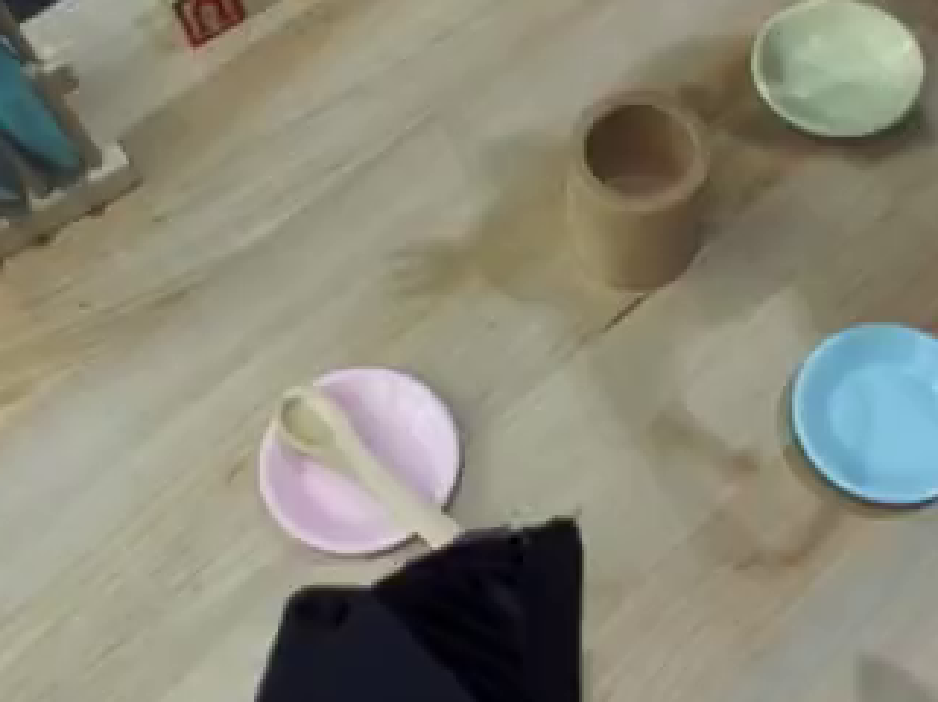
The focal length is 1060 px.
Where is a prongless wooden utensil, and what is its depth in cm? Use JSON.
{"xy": [311, 419], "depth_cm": 42.4}
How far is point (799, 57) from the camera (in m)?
0.50
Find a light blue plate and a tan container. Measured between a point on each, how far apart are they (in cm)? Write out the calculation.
Light blue plate: pixel (889, 390), depth ≈ 44.0 cm
Tan container: pixel (641, 150), depth ≈ 43.9 cm
Difference across the image ≈ 14.3 cm
Depth difference = 44.0 − 43.9 = 0.1 cm
Distance = √(difference across the image² + depth difference²) = √(14.3² + 0.1²) = 14.3 cm
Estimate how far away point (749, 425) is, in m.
0.44
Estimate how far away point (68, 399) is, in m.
0.44
